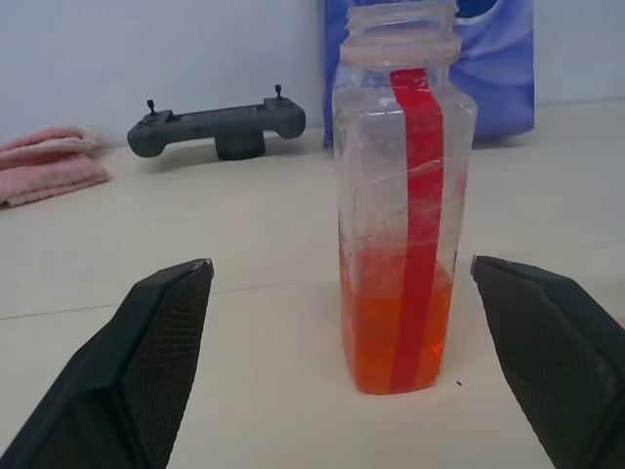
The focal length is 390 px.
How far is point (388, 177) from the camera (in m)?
0.126
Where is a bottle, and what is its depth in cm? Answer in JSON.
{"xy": [404, 126], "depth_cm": 12.0}
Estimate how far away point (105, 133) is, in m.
0.527
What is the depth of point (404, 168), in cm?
12.5
